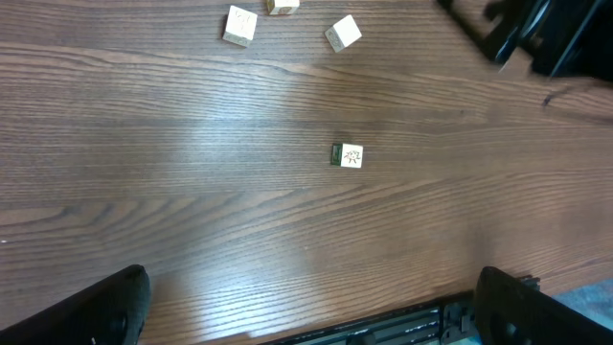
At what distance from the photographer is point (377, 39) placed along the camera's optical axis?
1.440 feet

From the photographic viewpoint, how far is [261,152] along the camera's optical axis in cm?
39.3

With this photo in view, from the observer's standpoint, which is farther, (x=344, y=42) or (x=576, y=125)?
(x=576, y=125)

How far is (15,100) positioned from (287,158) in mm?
283

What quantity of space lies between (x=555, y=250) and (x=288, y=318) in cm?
57.9

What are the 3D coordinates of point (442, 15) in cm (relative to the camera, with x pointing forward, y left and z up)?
(47.8, -21.0, 24.4)

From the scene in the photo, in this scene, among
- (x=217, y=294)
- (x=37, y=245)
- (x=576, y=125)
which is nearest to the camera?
(x=37, y=245)

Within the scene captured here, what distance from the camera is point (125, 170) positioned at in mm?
338

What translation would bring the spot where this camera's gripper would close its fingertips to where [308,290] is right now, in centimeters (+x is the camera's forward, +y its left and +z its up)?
(34.0, -0.3, -13.0)

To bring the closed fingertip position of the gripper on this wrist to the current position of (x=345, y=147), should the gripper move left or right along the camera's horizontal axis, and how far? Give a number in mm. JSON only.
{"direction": "right", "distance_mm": 49}

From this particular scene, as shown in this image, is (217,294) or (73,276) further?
(217,294)

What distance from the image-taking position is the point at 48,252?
31.8cm

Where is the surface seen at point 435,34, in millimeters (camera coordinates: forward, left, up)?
(475, -196, 214)

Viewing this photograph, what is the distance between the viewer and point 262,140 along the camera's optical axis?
391mm

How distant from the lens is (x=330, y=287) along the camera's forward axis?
1.468 ft

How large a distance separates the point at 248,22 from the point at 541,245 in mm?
680

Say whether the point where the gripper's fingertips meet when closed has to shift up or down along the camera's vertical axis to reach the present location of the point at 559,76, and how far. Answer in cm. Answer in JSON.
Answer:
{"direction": "up", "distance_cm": 9.7}

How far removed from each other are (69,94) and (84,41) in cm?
5.6

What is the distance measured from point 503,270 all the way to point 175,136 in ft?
2.008

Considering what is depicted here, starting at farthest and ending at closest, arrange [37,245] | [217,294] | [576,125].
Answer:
[576,125], [217,294], [37,245]

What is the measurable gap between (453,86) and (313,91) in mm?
246

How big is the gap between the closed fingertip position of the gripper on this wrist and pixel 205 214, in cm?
30.4

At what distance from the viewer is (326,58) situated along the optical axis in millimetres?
412

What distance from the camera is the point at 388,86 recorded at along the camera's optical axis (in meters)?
0.452

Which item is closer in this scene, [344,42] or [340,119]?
[344,42]

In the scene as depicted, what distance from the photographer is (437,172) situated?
0.502 metres

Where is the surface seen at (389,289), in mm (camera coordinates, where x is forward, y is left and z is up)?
(486, -128, -182)
